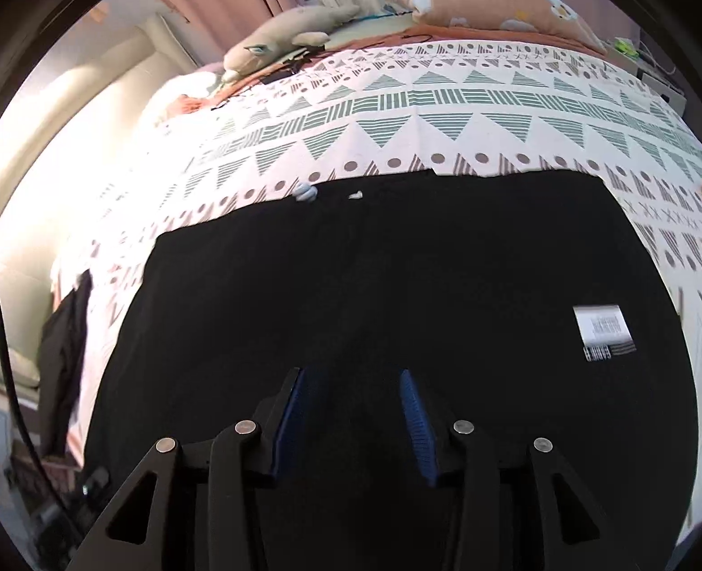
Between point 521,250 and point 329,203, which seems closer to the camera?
point 521,250

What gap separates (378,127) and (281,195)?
157mm

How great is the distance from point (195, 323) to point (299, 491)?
0.18 metres

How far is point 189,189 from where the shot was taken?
43.0 cm

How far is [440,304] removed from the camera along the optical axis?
0.594 ft

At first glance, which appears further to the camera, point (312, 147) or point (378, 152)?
point (312, 147)

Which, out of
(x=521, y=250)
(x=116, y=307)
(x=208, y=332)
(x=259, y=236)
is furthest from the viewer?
(x=116, y=307)

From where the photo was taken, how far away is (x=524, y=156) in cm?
23.4

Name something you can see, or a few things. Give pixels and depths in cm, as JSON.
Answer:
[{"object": "black garment", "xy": [370, 286], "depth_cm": 20.1}, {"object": "patterned bedspread", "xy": [393, 106], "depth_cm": 35.0}]

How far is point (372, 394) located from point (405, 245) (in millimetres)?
115

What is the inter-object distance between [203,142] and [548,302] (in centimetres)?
72.2

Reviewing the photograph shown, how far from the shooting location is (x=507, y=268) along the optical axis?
179 mm

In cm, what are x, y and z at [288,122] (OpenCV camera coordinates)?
(-11.2, -29.5, 42.7)

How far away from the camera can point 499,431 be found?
0.421ft

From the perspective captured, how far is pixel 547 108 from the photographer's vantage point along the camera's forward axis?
0.892 feet

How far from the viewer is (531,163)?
22.6cm

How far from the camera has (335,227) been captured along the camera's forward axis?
0.24 meters

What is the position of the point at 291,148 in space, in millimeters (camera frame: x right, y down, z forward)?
(-87, -202, 366)
